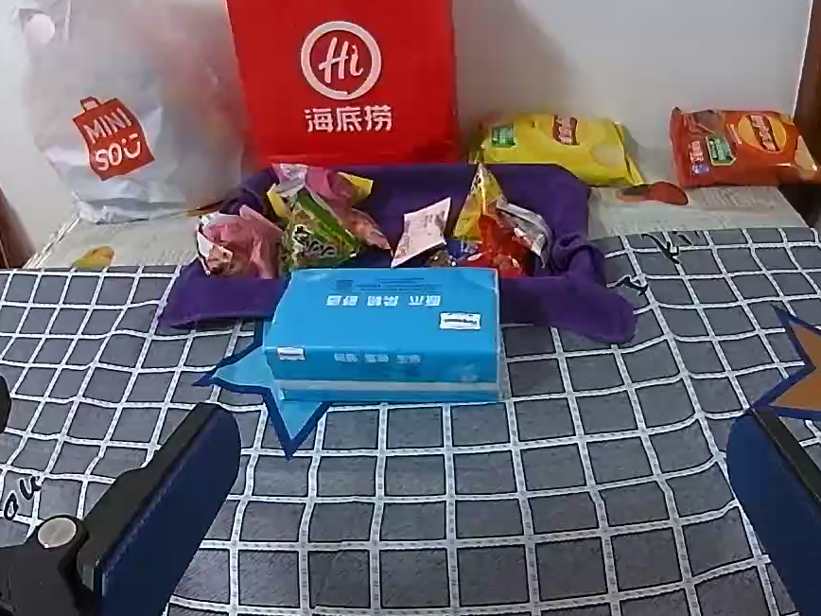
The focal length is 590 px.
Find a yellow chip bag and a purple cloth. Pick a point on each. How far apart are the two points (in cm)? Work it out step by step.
Yellow chip bag: at (580, 144), depth ≈ 63.9 cm
Purple cloth: at (565, 293), depth ≈ 43.7 cm
Offset in the image plane ≈ 15.5 cm
Depth offset = 63.9 - 43.7 = 20.2 cm
Total distance = sqrt(offset in the image plane^2 + depth offset^2) = sqrt(15.5^2 + 20.2^2) = 25.5 cm
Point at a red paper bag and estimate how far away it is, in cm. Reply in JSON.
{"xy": [343, 25], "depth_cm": 53.2}
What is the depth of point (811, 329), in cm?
43.0
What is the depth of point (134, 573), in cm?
6.3
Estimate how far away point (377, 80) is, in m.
0.566
